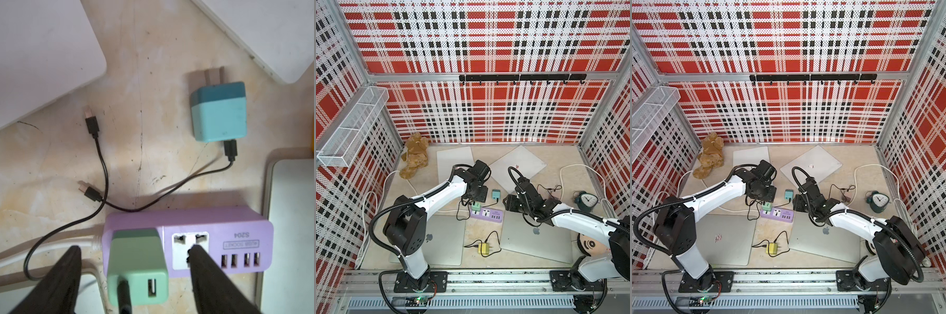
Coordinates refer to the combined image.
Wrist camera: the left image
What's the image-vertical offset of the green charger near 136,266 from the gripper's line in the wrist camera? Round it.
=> 2 centimetres down
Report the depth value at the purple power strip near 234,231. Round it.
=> approx. 16 centimetres
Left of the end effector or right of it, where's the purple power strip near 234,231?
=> right
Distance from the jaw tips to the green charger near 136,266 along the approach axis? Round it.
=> approx. 1 centimetre
